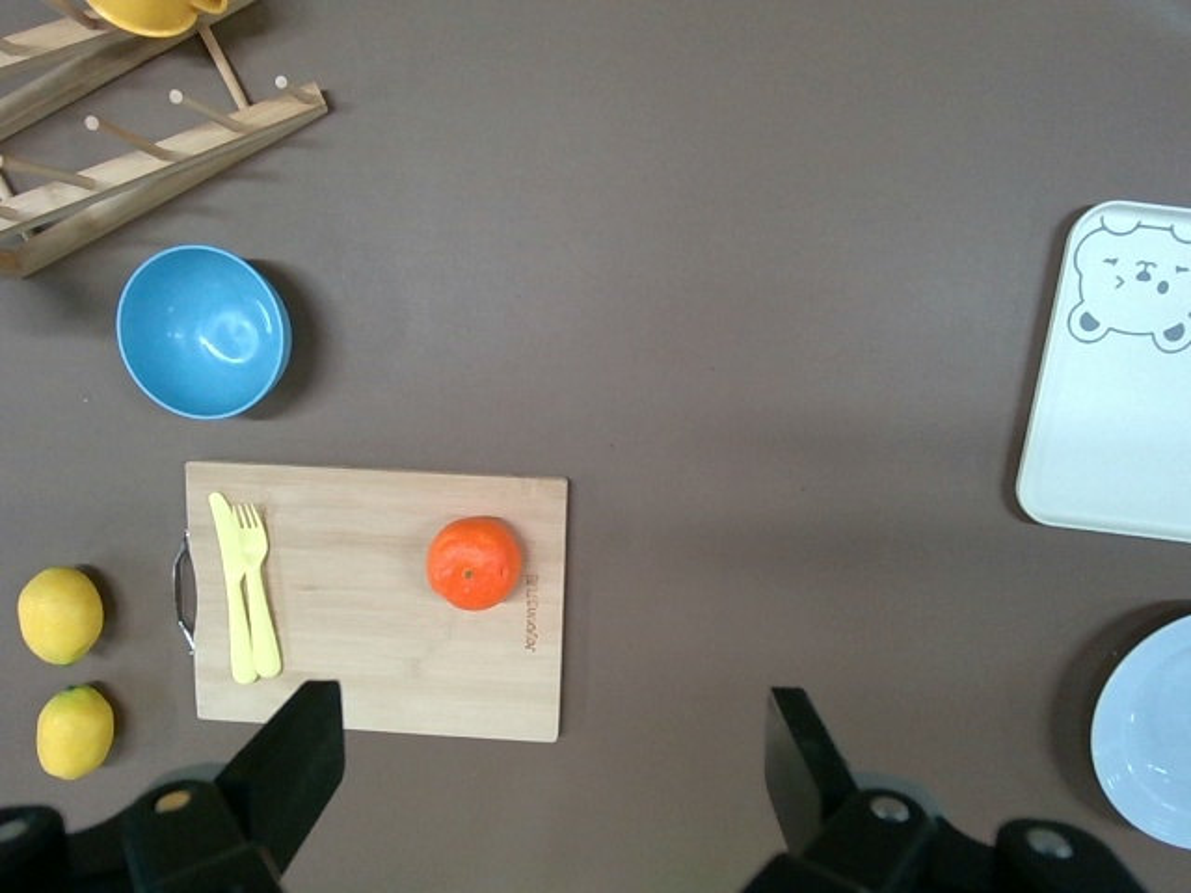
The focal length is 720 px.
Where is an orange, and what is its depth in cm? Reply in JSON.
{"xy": [475, 564], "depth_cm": 56.7}
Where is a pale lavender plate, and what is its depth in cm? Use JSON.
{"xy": [1154, 737], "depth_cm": 62.9}
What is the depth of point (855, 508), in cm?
62.0
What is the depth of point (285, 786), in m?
0.123
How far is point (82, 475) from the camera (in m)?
0.635
